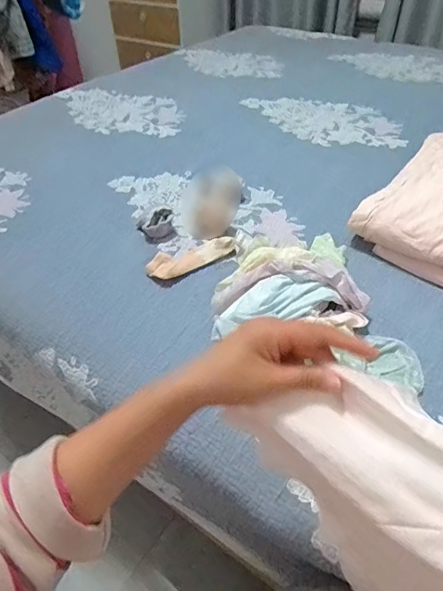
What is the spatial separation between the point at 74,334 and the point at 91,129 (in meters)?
0.460

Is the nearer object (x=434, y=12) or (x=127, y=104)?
(x=127, y=104)

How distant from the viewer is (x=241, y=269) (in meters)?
0.622

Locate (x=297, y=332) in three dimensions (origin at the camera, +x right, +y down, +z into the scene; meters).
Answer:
(0.055, 0.027, 0.309)

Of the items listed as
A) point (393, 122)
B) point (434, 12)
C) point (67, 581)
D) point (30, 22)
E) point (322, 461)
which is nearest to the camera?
point (322, 461)

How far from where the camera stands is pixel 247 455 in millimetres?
482

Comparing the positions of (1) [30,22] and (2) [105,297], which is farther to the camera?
(1) [30,22]

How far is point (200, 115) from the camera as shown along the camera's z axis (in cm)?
96.3

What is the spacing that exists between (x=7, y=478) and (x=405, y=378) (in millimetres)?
449

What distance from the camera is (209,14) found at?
4.797 ft

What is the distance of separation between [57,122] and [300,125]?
52.3 cm

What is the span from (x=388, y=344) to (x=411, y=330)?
0.178 ft

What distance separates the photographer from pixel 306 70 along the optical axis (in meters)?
1.146

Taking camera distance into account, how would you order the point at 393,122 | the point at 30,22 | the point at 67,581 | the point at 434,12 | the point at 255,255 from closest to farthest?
the point at 255,255
the point at 67,581
the point at 30,22
the point at 393,122
the point at 434,12

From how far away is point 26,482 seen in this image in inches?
12.51

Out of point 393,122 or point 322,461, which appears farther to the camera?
point 393,122

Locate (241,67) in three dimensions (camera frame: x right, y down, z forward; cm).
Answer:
(5.3, -61.0, 114.6)

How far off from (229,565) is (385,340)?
57.3 centimetres

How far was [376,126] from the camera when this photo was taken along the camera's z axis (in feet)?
3.230

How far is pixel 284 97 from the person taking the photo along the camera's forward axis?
1.049 m

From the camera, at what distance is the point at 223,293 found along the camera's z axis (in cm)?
60.5

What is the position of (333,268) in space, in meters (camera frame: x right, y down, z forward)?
(0.151, -0.036, 0.579)

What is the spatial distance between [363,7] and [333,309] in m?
1.486
